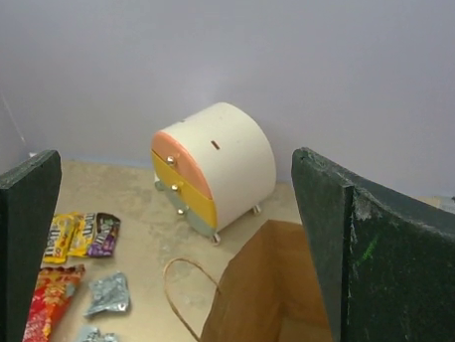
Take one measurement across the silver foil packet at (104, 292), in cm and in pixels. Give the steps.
Physical span ~ 6.6 cm
Opposite edges: (103, 278), (107, 310)
Apparent span = sqrt((107 - 103)**2 + (310 - 278)**2) = 32 px
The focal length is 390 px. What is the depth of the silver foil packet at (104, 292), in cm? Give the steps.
Distance from the camera = focal length * physical span / apparent span = 390 * 6.6 / 32 = 80.4 cm
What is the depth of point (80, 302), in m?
0.789
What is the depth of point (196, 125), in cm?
79.8
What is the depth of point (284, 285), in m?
0.639
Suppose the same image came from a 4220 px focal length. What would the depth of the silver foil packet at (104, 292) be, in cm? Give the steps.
Distance from the camera = focal length * physical span / apparent span = 4220 * 6.6 / 32 = 870.4 cm
